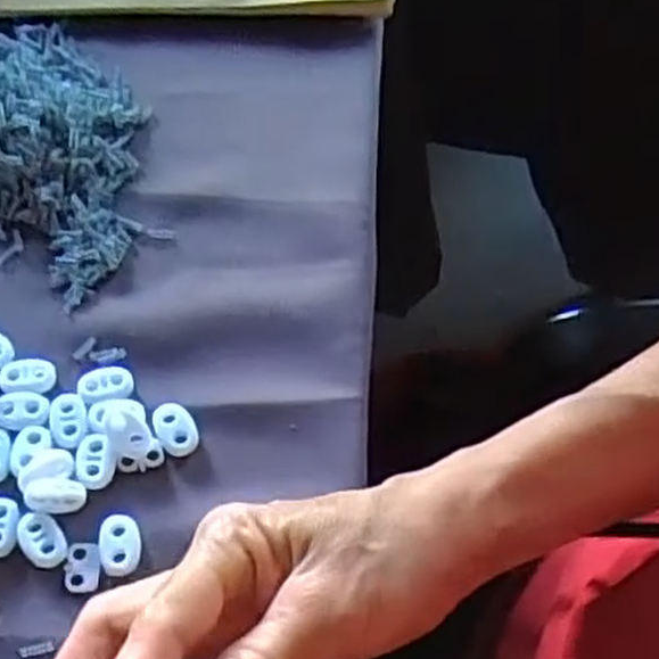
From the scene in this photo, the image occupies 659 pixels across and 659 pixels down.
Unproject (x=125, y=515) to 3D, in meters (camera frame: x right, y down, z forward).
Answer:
(-0.077, 0.070, 0.336)

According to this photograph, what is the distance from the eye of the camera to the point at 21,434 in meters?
0.35

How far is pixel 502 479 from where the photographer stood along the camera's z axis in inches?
11.50

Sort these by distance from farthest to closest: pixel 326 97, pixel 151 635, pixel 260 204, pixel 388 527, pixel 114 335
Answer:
1. pixel 326 97
2. pixel 260 204
3. pixel 114 335
4. pixel 388 527
5. pixel 151 635

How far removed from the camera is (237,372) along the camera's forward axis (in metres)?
0.38

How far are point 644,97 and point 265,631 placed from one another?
574 mm

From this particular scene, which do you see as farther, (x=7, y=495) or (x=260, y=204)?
(x=260, y=204)

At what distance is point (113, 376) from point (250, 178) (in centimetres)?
12.4

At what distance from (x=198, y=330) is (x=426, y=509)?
14.9 centimetres

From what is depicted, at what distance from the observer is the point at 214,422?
1.190 feet

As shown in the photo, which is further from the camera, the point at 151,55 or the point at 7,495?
the point at 151,55

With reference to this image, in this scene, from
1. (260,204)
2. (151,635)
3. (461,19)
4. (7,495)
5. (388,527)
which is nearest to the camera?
(151,635)

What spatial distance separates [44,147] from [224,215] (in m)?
0.09

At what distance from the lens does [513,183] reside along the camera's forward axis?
113.3 centimetres

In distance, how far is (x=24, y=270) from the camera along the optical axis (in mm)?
397

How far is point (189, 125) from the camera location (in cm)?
45.1

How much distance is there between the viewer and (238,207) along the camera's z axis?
1.392 feet

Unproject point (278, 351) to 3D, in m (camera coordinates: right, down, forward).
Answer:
(-0.022, 0.010, 0.387)

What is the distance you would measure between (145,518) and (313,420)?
3.04 inches

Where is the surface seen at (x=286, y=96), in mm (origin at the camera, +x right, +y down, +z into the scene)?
(-23, -116, 471)

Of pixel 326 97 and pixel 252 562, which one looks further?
pixel 326 97

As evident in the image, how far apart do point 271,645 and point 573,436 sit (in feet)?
0.41

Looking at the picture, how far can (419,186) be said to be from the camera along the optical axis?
31.64 inches
